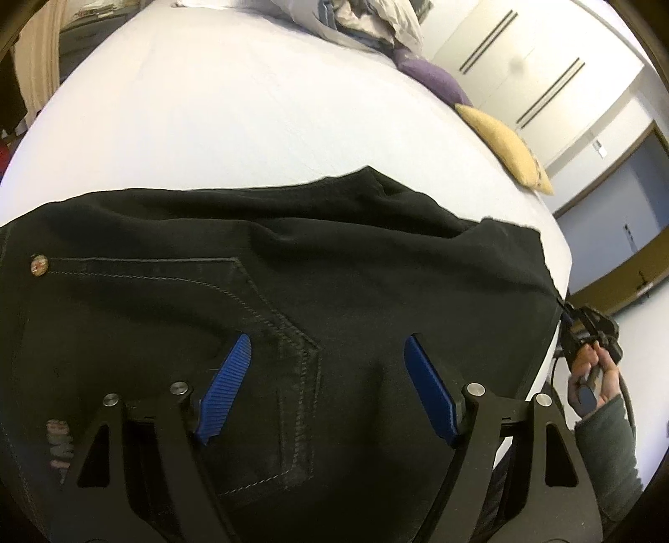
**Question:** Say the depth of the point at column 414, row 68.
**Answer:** About 0.886 metres

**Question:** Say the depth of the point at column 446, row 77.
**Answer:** About 0.881 metres

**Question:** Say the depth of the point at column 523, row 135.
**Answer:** About 2.193 metres

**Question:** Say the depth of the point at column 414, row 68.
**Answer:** About 0.887 metres

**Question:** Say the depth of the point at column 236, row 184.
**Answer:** About 0.224 metres

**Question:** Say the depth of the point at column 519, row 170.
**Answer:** About 0.751 metres

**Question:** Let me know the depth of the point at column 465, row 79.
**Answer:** About 2.347 metres

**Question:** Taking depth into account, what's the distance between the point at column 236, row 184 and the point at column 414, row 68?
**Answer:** About 1.199 metres

